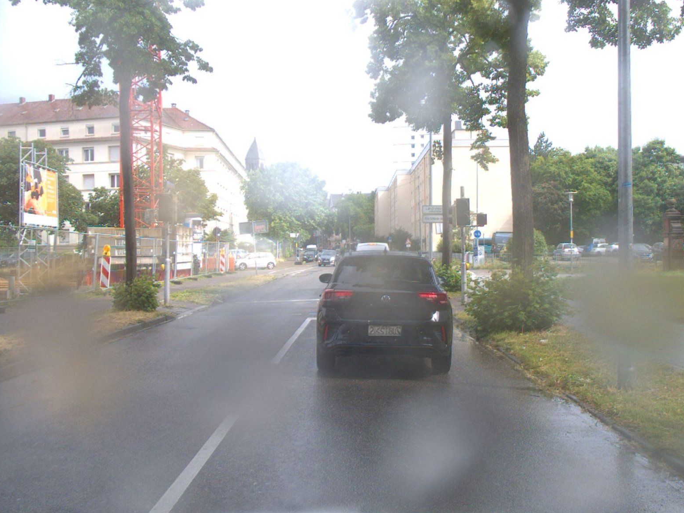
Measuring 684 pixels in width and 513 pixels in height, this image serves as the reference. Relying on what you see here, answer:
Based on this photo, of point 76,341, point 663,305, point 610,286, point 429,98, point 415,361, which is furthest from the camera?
point 429,98

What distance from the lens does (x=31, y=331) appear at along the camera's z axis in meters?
13.7

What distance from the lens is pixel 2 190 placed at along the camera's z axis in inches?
2307

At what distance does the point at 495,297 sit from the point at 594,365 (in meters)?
3.94

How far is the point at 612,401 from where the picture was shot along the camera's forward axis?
23.1 feet

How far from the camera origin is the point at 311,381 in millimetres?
8596

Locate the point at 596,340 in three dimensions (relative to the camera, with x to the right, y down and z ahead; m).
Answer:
(4.02, 1.26, 11.09)

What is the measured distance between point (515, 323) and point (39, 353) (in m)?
7.80

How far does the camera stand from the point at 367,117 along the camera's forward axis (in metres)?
27.0

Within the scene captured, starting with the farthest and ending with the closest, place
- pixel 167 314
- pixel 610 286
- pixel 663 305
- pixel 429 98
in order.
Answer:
1. pixel 429 98
2. pixel 610 286
3. pixel 167 314
4. pixel 663 305

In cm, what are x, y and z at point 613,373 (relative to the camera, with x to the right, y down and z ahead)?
(325, 134, 839)

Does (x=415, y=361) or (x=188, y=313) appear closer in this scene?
(x=415, y=361)

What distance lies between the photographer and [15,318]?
1603cm

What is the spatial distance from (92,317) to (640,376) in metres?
12.2

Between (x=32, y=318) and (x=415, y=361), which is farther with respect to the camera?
(x=32, y=318)

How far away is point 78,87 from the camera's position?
1550 cm

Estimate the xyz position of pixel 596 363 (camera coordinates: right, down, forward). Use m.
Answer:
(3.34, 1.34, 9.21)

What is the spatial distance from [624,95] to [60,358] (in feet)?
29.3

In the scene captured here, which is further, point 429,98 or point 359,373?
point 429,98

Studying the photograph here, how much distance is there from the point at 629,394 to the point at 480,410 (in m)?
1.80

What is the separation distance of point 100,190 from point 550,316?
61.6m

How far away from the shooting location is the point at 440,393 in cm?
852

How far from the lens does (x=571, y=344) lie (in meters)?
10.7
